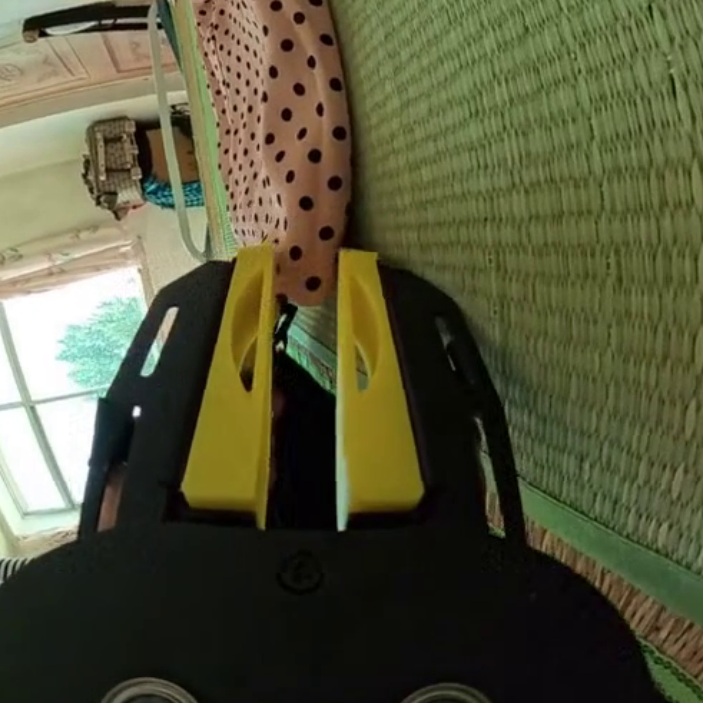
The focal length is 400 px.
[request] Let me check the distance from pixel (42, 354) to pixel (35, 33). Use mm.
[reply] 2890mm.
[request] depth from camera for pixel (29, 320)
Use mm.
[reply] 2704mm.
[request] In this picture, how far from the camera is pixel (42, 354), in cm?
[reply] 286.2cm.
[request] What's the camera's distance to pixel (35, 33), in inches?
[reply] 29.8in.
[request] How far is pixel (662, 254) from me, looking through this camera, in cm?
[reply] 4.8cm.
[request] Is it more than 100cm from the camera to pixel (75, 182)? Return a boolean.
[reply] True
